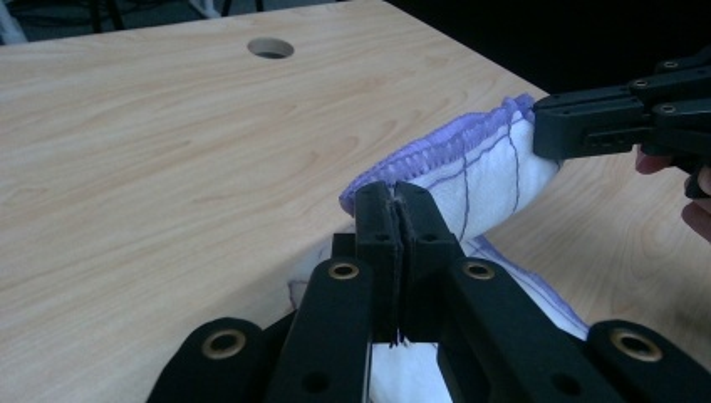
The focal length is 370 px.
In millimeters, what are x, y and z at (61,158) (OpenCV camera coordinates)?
(-197, -29, 242)

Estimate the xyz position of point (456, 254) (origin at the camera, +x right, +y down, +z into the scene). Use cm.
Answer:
(2.2, 1.1, 7.9)

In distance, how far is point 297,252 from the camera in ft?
0.74

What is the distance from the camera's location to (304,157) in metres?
0.28

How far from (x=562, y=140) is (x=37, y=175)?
0.30 meters

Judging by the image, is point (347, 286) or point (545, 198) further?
point (545, 198)

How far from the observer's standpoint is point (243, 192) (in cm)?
25.0

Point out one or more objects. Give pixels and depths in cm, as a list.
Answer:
- cloth (490, 172): 15.2 cm

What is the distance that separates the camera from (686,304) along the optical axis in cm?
25.0

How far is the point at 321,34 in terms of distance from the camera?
43.9 cm

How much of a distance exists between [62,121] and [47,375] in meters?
0.19

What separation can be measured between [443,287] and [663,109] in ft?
0.47

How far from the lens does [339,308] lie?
0.06 m

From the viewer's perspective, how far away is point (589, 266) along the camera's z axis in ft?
0.85

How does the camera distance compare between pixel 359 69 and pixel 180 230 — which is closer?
pixel 180 230

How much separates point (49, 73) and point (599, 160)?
0.50m

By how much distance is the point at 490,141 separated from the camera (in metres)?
0.15

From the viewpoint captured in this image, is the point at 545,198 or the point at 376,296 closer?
the point at 376,296
